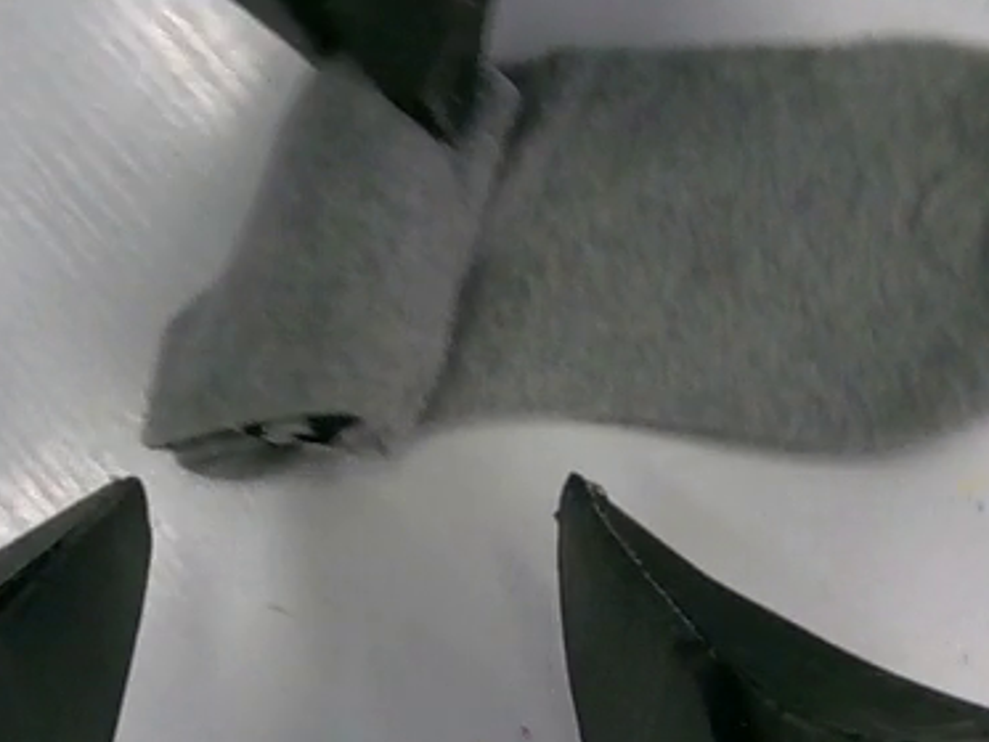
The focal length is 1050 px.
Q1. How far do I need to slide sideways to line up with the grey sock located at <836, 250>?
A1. right: 97 millimetres

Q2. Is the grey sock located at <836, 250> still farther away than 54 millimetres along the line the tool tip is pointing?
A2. yes

